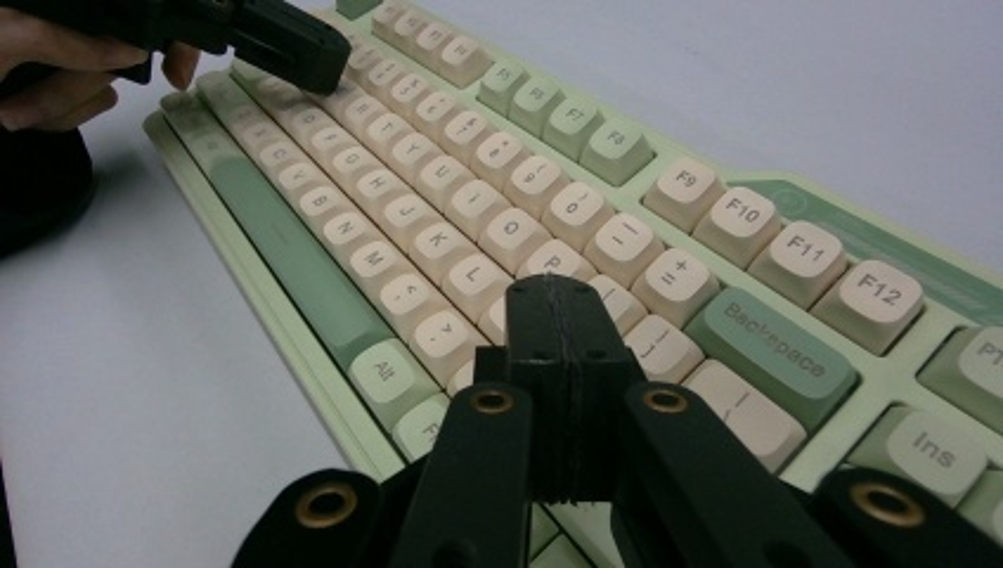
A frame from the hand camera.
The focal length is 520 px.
**Edge to edge, how wide is the green Backspace key, in centimeters?**
1.8 centimetres.

**How far into the scene is the green Backspace key, counting from the camera, in centimeters?**
12.2 centimetres.

